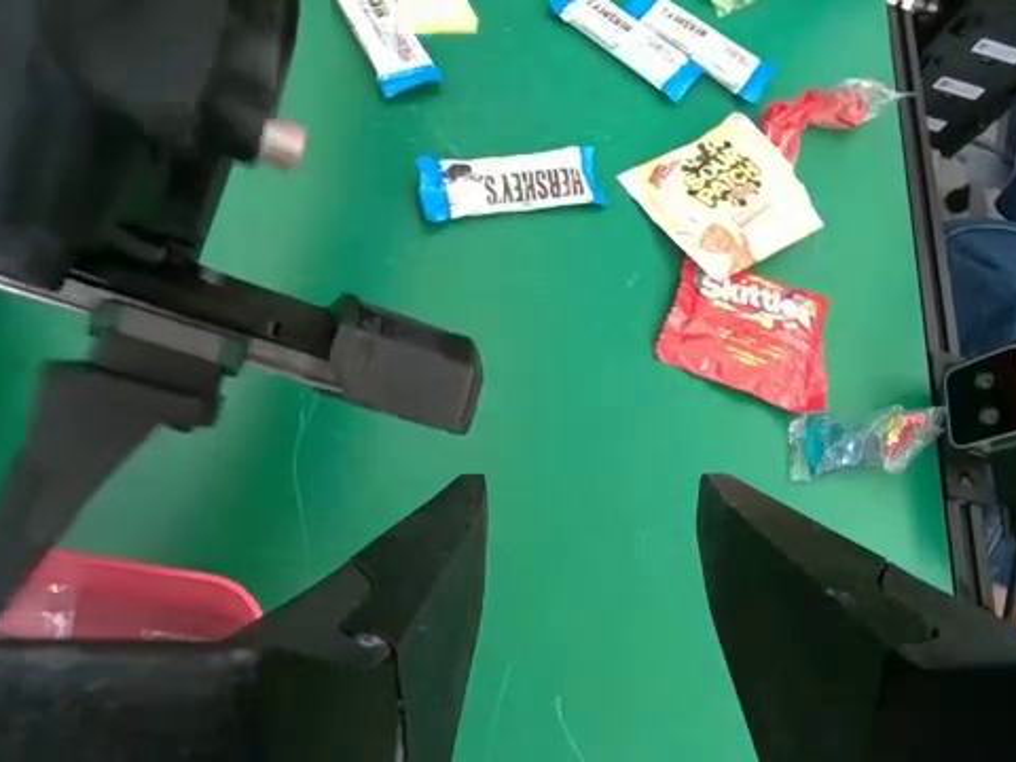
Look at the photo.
Question: A crop window starts centred on the image; to move it farther from the red pack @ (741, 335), should it slide right or left?
[A] left
[B] right
Answer: A

Question: Moving the pink bin @ (92, 595) the least distance sideways to touch a side border, which border, right or left, would it touch?
[A] left
[B] right
Answer: A

Question: Compared with the spot now at the image centre, does the red pack slip out of the picture earlier or later when the camera turns left?
[A] earlier
[B] later
Answer: A

Question: If a marble started at the pink bin @ (92, 595) and rolled straight toward the right edge of the photo, would it cross the photo's centre line?
[A] no
[B] yes
Answer: B

